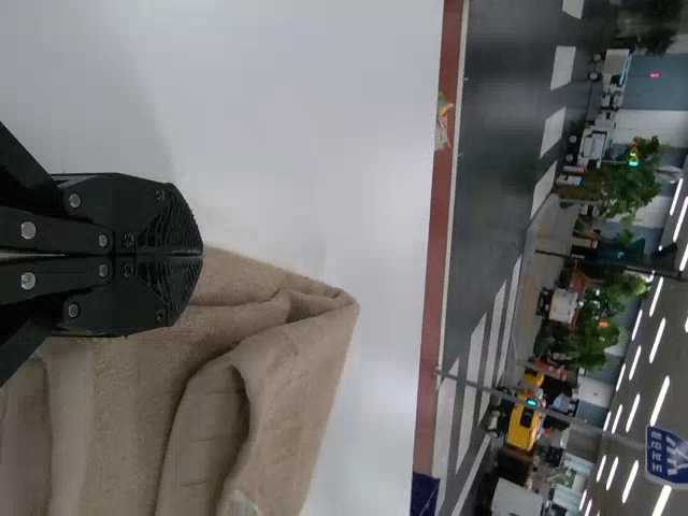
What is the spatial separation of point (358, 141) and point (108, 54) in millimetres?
217

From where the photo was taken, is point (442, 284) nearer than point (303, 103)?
No

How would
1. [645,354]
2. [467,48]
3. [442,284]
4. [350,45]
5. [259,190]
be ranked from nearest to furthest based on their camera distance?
[259,190] → [350,45] → [467,48] → [442,284] → [645,354]

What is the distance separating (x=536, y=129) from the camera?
17.593 feet

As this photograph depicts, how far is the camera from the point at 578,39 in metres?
6.766

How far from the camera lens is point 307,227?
332 mm

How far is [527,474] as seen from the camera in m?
8.306

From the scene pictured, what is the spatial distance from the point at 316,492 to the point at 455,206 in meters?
3.014

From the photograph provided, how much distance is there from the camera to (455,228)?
3.362m

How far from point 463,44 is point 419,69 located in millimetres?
2656

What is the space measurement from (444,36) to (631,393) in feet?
34.041

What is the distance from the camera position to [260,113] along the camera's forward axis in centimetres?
26.6

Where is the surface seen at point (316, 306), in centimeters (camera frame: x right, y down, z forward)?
(-1.8, 3.7, 29.1)

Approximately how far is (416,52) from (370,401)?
390 mm

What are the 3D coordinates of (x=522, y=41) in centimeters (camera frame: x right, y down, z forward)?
(168.6, -199.6, 392.5)

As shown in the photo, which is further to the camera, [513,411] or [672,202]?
[672,202]

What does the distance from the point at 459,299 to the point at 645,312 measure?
9208mm

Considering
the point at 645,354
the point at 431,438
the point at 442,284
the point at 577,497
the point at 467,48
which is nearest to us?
the point at 467,48

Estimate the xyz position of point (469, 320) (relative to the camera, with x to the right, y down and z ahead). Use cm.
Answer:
(130.9, 69.8, 438.6)

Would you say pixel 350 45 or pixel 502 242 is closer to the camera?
pixel 350 45

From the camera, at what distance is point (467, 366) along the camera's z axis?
4.719 m

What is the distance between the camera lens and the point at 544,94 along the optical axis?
5.348 meters

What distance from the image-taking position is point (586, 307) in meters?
10.736
